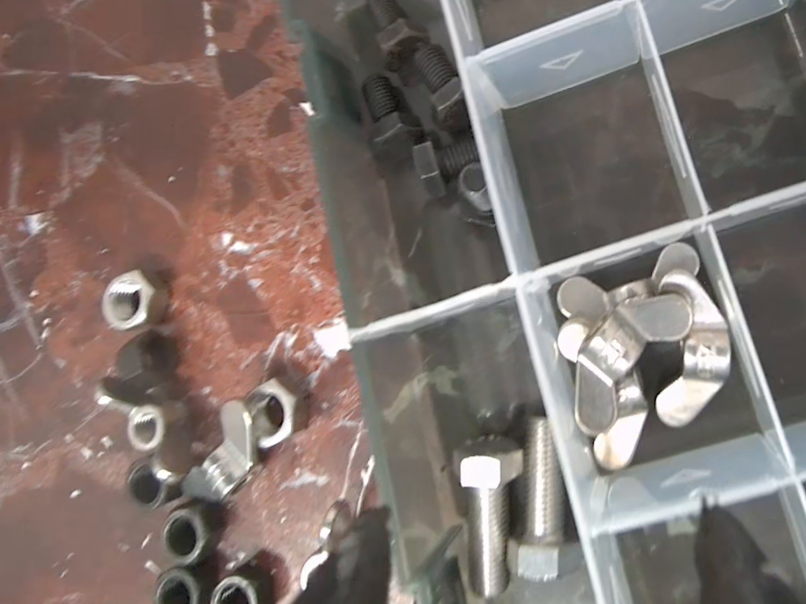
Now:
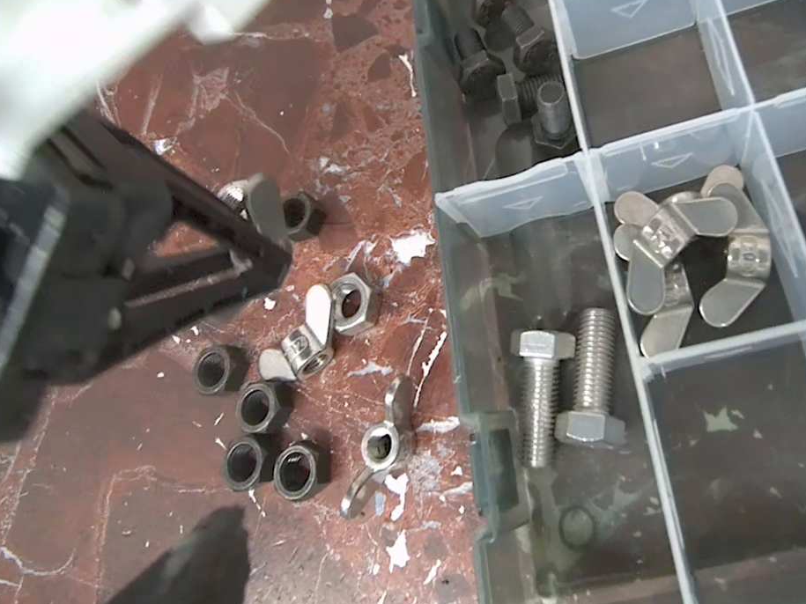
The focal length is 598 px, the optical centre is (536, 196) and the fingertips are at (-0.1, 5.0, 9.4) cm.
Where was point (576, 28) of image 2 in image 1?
[502, 89]
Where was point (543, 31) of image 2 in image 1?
[463, 87]
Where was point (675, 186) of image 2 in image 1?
[624, 262]
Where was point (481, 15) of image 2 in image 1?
[389, 61]
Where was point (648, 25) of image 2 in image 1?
[586, 71]
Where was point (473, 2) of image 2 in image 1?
[378, 45]
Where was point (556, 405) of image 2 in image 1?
[507, 529]
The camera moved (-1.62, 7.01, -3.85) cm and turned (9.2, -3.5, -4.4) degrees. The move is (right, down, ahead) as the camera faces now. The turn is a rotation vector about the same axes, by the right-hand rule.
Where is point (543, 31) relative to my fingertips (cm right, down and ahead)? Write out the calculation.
Same point in image 1: (463, 87)
Lens distortion: small
Without the rotation = (463, 87) rotated by (-9.2, 3.5, 4.4) degrees = (506, 181)
Disparity in y = 181 - 31 = 150 px
Pixels from centre = 181 - 196 = -15 px
Depth = (focal length * move down - pixels from centre * move ahead) / disparity = (598 * 7.01 - (-15) * (-3.85)) / 150 = (4191.98 - 57.75) / 150 = 4134.23 / 150 = 27.6 cm
Right of the camera ≈ 0.3 cm
Down from the camera ≈ -7.1 cm
Offset = (right, down, depth) - fingertips = (0.3, -7.1, 27.6) - (-0.1, 5.0, 9.4) = (0.4, -12.1, 18.2) cm
Between the fingers? no
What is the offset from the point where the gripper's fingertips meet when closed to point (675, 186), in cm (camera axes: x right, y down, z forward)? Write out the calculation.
Same point in image 1: (624, 262)
Lens distortion: small
Without the rotation = (624, 262) rotated by (-9.2, 3.5, 4.4) degrees = (656, 371)
Disparity in y = 371 - 186 = 185 px
Pixels from centre = 371 - 196 = 175 px
Depth = (focal length * move down - pixels from centre * move ahead) / disparity = (598 * 7.01 - 175 * (-3.85)) / 185 = (4191.98 - (-673.75)) / 185 = 4865.73 / 185 = 26.3 cm
Right of the camera = (x - centre x) * depth / focal length = (675 - 536) * 26.3 / 598 = 6.1 cm
Down from the camera = (y - centre y) * depth / focal length = (186 - 196) * 26.3 / 598 = -0.4 cm
Offset = (right, down, depth) - fingertips = (6.1, -0.4, 26.3) - (-0.1, 5.0, 9.4) = (6.2, -5.4, 16.9) cm
Between the fingers? no
